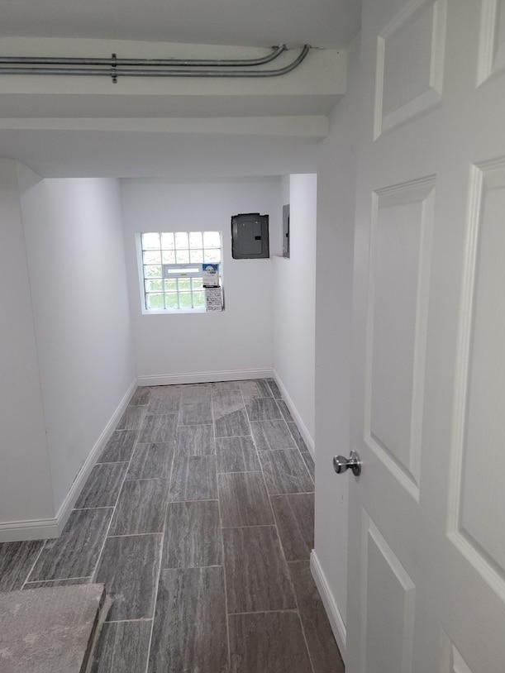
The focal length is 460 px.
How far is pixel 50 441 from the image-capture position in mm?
2547

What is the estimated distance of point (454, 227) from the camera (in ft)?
2.53

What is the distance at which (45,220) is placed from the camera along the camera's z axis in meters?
2.64

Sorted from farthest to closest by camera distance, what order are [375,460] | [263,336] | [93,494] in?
[263,336]
[93,494]
[375,460]

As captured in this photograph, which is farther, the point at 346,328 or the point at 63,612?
the point at 63,612

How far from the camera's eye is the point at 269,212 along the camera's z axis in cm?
497

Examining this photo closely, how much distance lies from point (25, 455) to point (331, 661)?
180 cm

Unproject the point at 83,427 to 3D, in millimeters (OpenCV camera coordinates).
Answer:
(-1182, 638, 3220)

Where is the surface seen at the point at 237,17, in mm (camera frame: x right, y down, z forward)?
(-40, -844, 1229)

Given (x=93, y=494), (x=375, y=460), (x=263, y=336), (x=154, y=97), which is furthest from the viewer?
(x=263, y=336)

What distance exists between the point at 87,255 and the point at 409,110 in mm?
3048

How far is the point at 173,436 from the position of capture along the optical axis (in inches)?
156

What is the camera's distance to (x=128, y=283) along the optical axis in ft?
16.4

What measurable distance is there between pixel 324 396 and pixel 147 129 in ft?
4.12

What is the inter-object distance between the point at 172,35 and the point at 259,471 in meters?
2.74

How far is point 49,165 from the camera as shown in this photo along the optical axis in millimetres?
2281

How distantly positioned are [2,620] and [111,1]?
2.27 meters

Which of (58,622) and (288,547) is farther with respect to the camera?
(288,547)

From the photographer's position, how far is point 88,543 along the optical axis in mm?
2563

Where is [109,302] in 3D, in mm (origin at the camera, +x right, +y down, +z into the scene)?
(-1288, -308, 4164)

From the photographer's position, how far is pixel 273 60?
143 centimetres

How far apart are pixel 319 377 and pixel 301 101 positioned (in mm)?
1112

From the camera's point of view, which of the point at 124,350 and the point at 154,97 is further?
the point at 124,350
